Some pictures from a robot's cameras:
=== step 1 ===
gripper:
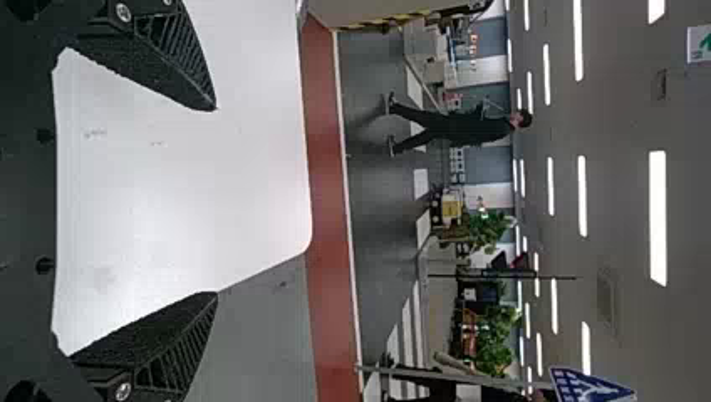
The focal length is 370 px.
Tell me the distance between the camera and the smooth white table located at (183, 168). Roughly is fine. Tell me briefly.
Looks like 1 ft.
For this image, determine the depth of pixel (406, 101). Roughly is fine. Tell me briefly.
Roughly 21 ft from the viewpoint.
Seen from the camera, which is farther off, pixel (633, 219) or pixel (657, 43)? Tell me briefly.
Pixel (633, 219) is further away.
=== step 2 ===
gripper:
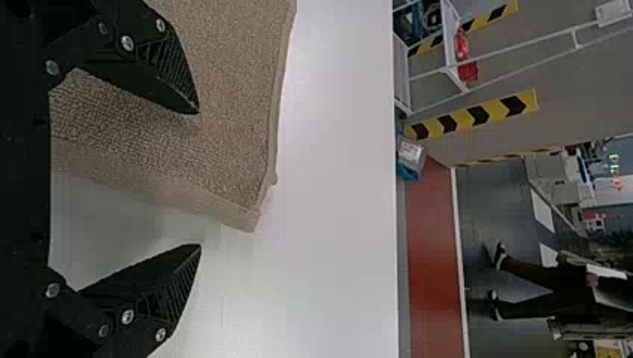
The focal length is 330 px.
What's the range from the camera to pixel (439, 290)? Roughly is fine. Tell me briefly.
8 ft, roughly.
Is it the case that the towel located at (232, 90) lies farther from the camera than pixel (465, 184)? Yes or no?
No.
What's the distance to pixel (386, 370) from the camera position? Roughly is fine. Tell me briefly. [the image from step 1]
Roughly 10 ft from the viewpoint.
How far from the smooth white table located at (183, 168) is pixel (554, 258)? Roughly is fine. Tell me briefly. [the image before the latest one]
Just about 30 ft.
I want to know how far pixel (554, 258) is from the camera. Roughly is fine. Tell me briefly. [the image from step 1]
About 26 ft.
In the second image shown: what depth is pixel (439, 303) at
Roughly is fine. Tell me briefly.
I'd estimate 8 ft.
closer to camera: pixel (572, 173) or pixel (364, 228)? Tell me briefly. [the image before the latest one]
It's pixel (364, 228).
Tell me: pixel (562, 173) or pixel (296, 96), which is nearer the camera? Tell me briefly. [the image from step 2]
Should be pixel (296, 96).
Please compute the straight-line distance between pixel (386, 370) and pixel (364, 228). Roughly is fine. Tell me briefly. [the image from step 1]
Around 4 ft.
